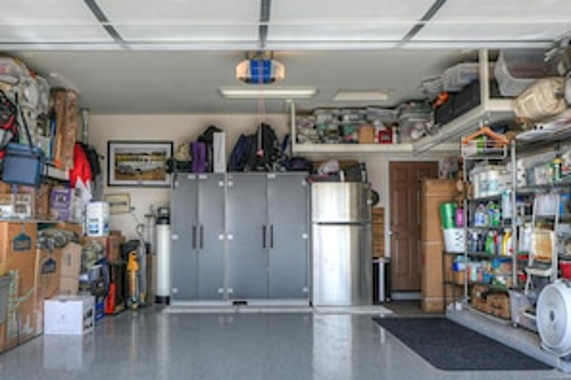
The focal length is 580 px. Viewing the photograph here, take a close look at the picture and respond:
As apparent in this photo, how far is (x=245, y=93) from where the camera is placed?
24.5 feet

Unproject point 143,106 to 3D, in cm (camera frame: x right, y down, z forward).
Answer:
(-210, -122, 847)

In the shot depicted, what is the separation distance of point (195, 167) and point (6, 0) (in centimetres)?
472

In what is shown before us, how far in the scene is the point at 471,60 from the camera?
6.17m

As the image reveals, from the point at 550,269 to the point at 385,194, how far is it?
4.40m

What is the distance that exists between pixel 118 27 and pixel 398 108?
4746 mm

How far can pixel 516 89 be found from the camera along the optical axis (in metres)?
5.57

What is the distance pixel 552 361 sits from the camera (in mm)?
4610

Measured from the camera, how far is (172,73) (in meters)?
6.65

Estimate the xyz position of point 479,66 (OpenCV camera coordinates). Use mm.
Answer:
(2017, -1285, 6053)

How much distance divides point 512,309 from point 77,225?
5.17 meters

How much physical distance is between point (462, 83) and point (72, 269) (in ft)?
16.2

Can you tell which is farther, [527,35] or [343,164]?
[343,164]

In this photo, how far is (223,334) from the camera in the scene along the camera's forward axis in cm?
607

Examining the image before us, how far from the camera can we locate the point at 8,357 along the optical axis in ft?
15.9

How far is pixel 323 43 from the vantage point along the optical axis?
16.5 feet

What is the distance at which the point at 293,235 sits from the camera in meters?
8.36

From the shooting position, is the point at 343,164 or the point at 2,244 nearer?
the point at 2,244

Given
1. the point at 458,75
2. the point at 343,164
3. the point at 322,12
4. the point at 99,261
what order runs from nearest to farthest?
the point at 322,12
the point at 458,75
the point at 99,261
the point at 343,164

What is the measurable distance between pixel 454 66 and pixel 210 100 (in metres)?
3.43

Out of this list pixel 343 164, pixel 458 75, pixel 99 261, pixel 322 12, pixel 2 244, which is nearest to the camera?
pixel 322 12

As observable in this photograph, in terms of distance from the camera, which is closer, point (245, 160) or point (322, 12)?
point (322, 12)

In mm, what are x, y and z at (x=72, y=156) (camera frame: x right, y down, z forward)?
(-2767, -428, 7425)
